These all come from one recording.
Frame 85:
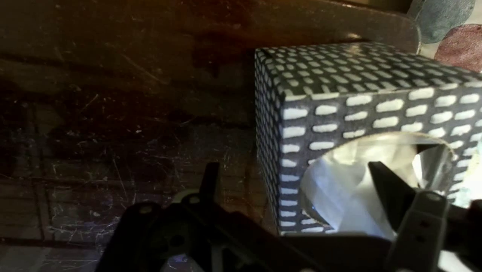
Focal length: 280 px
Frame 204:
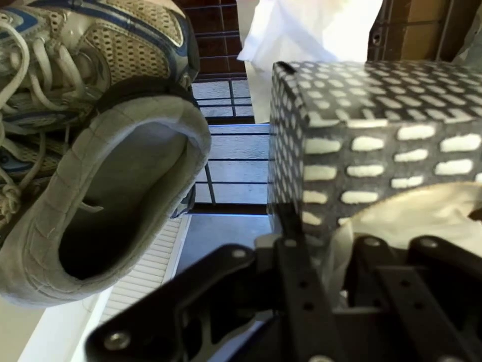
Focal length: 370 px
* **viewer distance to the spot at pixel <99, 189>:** 10.6 inches
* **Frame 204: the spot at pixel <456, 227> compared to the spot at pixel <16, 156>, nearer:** The spot at pixel <456, 227>
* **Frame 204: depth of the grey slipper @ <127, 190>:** 11.2 inches
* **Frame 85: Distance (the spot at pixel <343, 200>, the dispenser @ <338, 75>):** 2.7 inches
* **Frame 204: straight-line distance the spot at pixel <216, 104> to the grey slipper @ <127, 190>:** 10.9 inches
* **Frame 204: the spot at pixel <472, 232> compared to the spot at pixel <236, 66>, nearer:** The spot at pixel <472, 232>
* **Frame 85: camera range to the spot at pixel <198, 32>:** 9.5 inches
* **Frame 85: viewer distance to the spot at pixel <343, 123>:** 5.5 inches
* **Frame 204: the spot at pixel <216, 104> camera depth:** 20.8 inches
